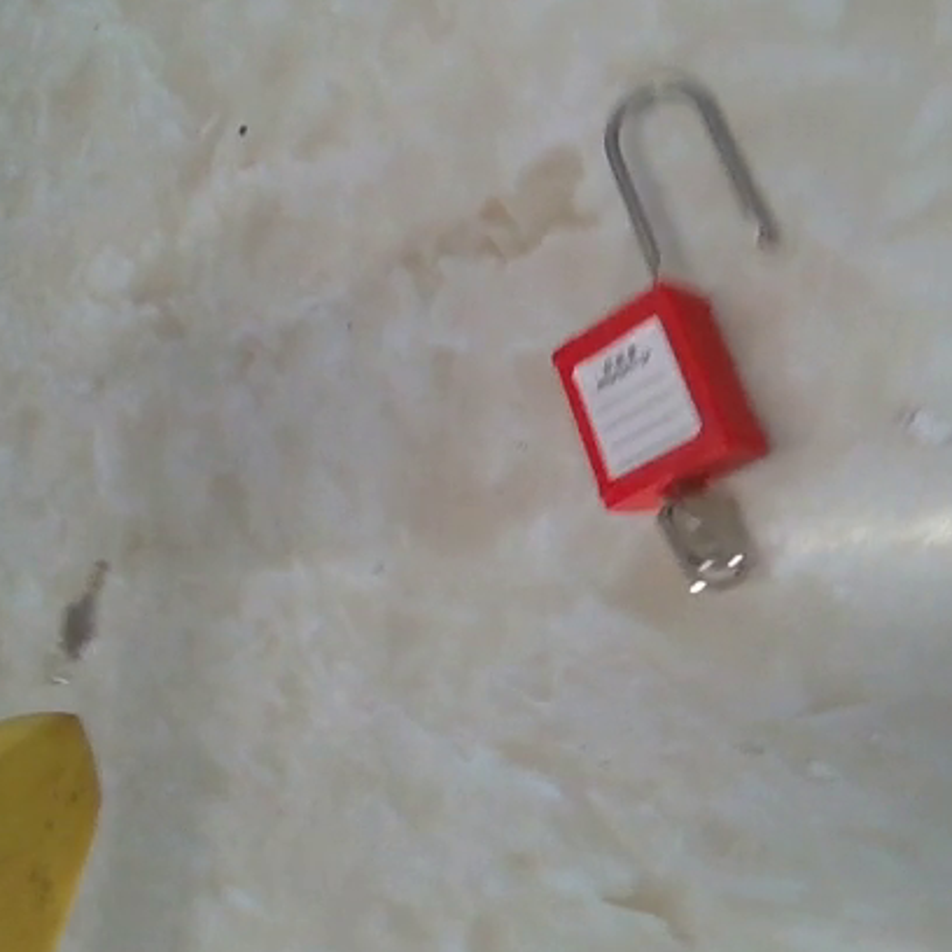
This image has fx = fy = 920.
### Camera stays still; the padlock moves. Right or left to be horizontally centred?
left

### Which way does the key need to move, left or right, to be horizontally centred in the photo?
left

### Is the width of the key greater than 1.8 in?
no

